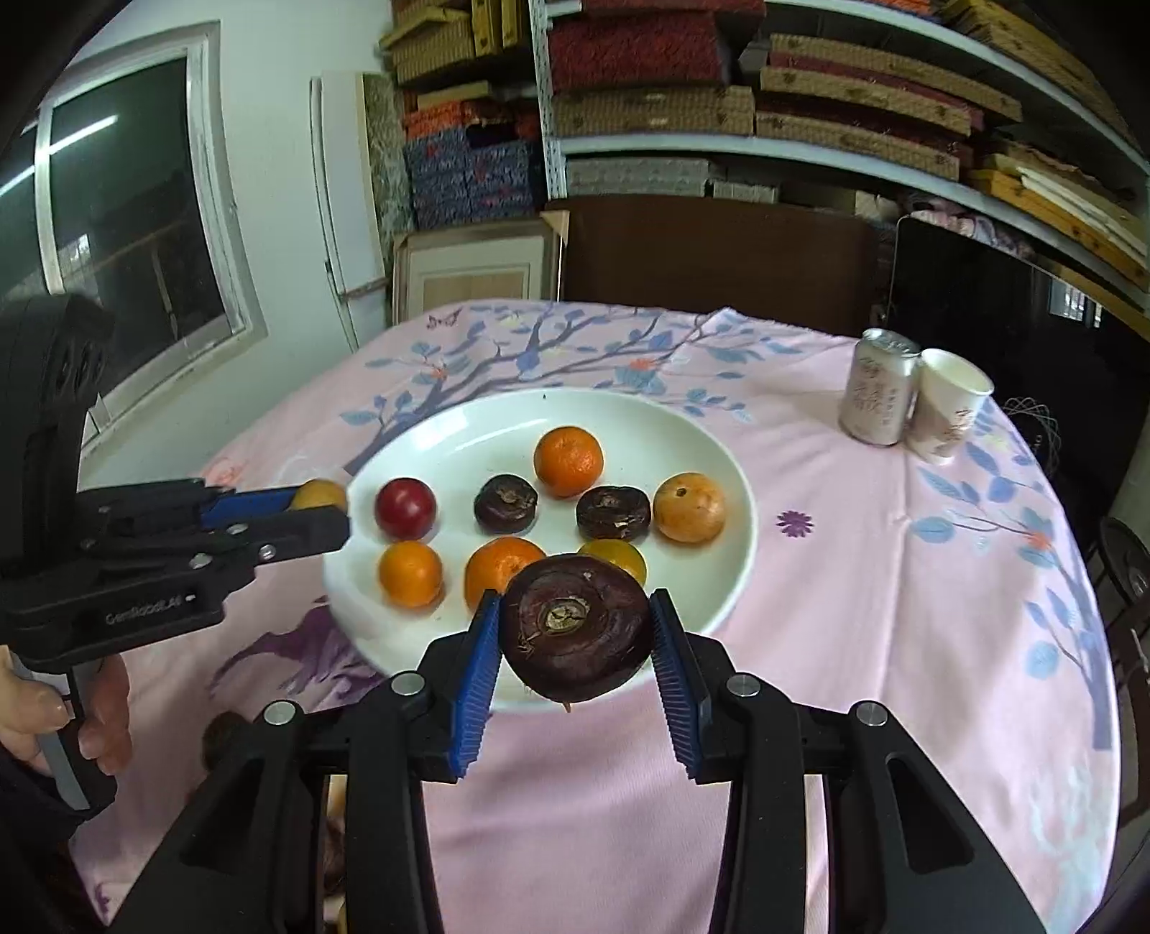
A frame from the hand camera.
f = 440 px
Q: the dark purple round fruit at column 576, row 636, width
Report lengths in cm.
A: 4.0 centimeters
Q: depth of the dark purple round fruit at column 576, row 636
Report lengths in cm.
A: 10.5 centimeters
